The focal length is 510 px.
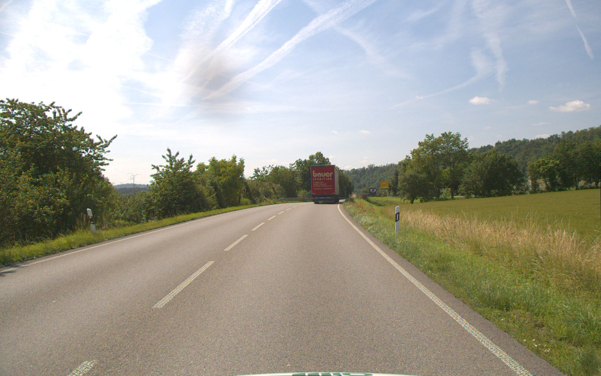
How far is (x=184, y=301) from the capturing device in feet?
21.9

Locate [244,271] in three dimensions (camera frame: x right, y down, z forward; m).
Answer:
(-1.10, 1.49, 9.09)

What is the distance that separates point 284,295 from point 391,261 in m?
3.95

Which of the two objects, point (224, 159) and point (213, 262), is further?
point (224, 159)

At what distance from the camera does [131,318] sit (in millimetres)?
5861

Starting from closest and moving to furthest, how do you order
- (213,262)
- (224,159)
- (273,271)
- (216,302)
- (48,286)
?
1. (216,302)
2. (48,286)
3. (273,271)
4. (213,262)
5. (224,159)

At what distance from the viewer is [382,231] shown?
16.0 m

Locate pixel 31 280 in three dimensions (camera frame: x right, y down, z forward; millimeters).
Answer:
(-4608, 1527, 8493)

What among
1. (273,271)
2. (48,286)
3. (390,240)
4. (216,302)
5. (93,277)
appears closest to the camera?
(216,302)

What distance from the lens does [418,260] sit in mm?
10315

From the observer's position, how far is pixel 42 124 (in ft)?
107

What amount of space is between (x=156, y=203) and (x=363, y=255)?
92.8ft

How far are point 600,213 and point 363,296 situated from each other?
23.2 m

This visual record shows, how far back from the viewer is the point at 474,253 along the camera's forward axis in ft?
35.1

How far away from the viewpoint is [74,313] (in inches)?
242

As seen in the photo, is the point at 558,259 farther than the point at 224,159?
No

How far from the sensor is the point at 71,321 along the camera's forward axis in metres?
5.81

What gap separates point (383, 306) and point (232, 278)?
293 centimetres

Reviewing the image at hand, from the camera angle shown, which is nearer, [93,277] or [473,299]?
[473,299]

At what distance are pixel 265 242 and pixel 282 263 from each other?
12.8 ft

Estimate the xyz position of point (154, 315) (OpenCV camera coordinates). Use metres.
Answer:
(-1.79, 1.46, 5.96)

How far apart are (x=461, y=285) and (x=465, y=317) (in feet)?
7.00

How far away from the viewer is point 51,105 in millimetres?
32775
